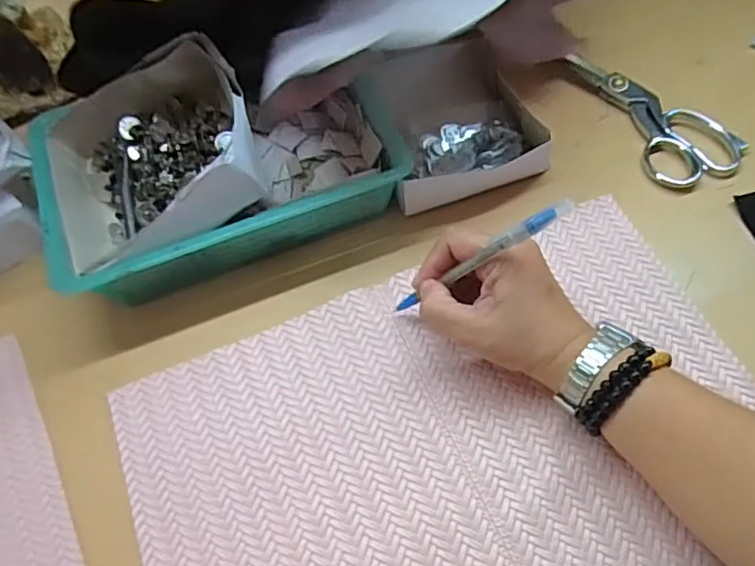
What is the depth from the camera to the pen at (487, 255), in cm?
36.4
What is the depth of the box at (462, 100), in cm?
48.0
